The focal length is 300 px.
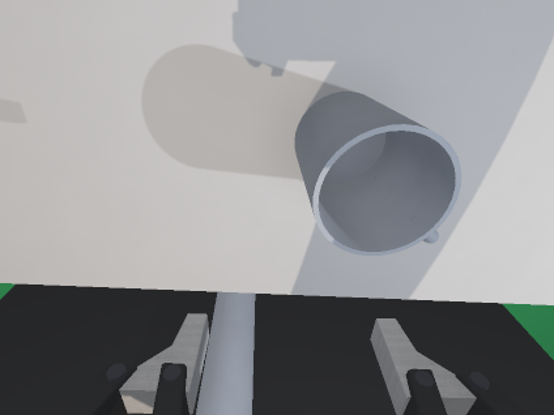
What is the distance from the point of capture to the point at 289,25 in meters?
0.214

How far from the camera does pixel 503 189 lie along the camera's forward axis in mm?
286

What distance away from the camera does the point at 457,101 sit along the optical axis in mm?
245

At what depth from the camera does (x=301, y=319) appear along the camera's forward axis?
0.742 m

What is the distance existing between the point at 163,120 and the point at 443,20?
217 millimetres

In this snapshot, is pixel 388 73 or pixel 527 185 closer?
pixel 388 73

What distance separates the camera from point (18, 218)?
27.7 cm

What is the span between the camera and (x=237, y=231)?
295 mm

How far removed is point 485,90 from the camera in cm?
24.3

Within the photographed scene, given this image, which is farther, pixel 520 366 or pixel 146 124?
pixel 520 366

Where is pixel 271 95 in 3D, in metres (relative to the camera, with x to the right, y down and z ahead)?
(-0.005, -0.087, 0.236)

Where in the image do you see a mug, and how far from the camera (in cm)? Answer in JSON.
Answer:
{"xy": [374, 175], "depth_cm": 25.3}

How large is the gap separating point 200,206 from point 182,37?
0.137m

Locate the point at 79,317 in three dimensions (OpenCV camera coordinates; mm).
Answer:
(-464, 258, 681)

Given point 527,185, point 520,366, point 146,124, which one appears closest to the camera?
point 146,124

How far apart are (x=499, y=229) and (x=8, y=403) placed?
31.39 inches

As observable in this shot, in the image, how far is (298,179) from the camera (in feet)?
0.889

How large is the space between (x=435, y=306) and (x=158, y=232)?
0.799 meters
